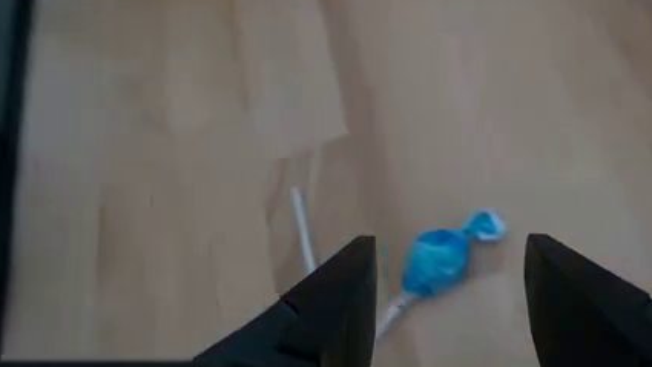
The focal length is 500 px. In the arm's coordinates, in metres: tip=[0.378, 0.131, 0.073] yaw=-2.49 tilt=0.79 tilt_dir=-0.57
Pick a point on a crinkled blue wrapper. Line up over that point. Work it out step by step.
Crinkled blue wrapper: pixel (436, 261)
Where the gripper would land: (495, 296)
Error right in the picture ≈ -0.018 m
Error up in the picture ≈ 0.011 m
Picture right, in the arm's axes = (cos(yaw), sin(yaw)) = (cos(-2.49), sin(-2.49)) = (-0.795, -0.606)
Picture up, in the arm's axes = (-sin(yaw), cos(yaw)) = (0.606, -0.795)
Move = error right × picture right + error up × picture up = -0.018 × (-0.795, -0.606) + 0.011 × (0.606, -0.795) = (0.021, 0.002) m
New position = tip + move = (0.378, 0.131) + (0.021, 0.002) = (0.399, 0.133) m
Distance to move = √(0.021² + 0.002²) = 0.021 m
Lined up before the move (within 0.02 m)? 0.021 ≥ 0.02, so no
